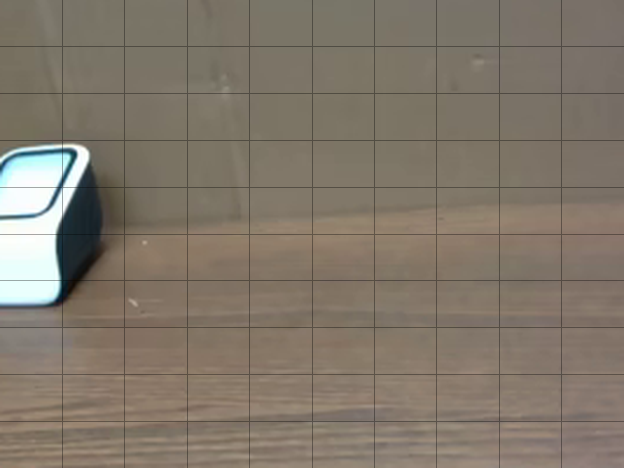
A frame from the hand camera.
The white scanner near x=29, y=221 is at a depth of 0.543 metres.
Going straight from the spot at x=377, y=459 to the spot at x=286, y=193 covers 0.318 metres.
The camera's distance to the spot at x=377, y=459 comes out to 0.375 metres.
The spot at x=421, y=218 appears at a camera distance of 0.625 metres.
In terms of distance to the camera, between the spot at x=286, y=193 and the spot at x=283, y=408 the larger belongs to the spot at x=286, y=193.
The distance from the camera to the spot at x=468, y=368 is 0.438 metres.
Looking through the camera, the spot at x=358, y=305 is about 0.511 metres away.
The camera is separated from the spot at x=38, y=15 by 0.613 metres.
